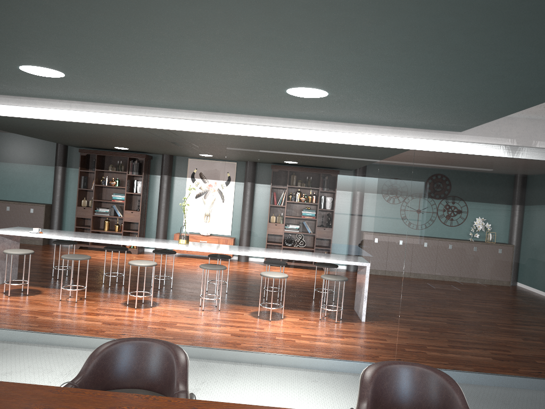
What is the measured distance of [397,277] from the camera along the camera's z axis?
12.8ft

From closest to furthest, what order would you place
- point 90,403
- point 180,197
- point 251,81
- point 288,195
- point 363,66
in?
1. point 90,403
2. point 363,66
3. point 251,81
4. point 288,195
5. point 180,197

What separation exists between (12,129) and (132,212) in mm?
3270

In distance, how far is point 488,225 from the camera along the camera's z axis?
3869 millimetres

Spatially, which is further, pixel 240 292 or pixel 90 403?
pixel 240 292

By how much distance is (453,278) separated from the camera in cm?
389

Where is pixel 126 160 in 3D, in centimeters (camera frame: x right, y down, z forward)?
(-301, -92, 974)

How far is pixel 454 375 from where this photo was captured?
388 cm

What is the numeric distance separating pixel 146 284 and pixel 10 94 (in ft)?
11.5

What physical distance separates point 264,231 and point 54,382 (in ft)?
6.14

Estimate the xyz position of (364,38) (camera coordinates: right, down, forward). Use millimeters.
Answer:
(345, -625, 1775)

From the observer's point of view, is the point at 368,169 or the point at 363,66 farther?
the point at 368,169

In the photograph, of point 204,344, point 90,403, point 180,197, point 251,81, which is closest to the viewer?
point 90,403

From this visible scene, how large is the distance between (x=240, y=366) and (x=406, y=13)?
310cm

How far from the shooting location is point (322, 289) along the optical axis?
3.91 meters

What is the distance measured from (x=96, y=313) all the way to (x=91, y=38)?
3.65 m

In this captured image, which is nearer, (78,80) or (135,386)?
(135,386)

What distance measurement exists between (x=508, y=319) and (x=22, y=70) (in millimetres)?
3995

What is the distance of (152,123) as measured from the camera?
390 cm

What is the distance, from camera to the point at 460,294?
12.8ft

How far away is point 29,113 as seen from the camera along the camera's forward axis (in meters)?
3.92

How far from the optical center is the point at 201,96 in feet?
10.4

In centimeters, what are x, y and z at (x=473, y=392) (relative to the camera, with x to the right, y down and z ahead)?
(159, 148, 372)
